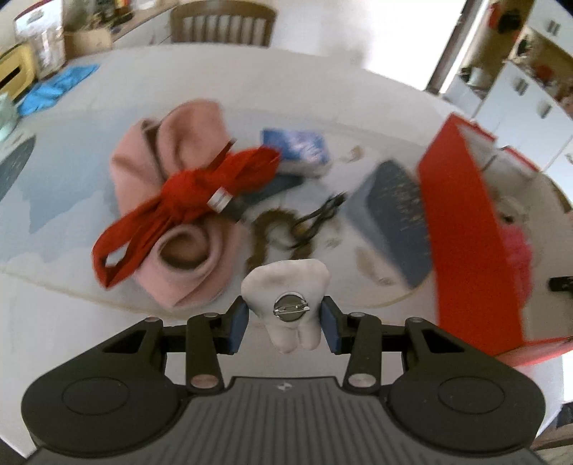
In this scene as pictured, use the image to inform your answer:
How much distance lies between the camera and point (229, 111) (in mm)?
347

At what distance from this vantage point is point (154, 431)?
3.9 centimetres

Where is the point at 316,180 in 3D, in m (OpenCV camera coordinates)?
(0.037, -0.066, 0.298)

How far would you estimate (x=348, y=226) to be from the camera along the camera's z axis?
0.888 ft

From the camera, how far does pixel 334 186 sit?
11.75 inches

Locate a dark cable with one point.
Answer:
(319,218)

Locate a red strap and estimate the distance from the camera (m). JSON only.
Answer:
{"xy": [186, 200], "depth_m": 0.190}

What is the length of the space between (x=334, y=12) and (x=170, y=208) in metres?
1.227

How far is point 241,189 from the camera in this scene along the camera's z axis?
0.765 feet

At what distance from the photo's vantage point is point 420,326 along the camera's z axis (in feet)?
0.275

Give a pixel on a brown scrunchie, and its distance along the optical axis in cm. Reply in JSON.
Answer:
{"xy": [272, 233], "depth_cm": 24.7}

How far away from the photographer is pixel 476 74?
1.872m

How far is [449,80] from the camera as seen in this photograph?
2.224 metres

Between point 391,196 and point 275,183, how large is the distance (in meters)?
0.144

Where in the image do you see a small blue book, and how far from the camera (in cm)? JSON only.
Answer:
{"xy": [297, 147], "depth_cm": 28.0}

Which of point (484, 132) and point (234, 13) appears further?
point (234, 13)

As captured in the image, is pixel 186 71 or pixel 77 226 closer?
pixel 77 226

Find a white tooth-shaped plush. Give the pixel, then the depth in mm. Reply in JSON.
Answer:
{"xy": [287, 293], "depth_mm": 127}

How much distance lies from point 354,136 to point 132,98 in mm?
359

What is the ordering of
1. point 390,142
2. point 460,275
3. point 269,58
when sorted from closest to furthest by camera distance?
point 460,275 → point 390,142 → point 269,58

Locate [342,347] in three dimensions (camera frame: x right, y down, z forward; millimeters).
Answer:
(22, 41, 93)

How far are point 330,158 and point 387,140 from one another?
12.5 centimetres

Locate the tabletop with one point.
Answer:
[54, 286]
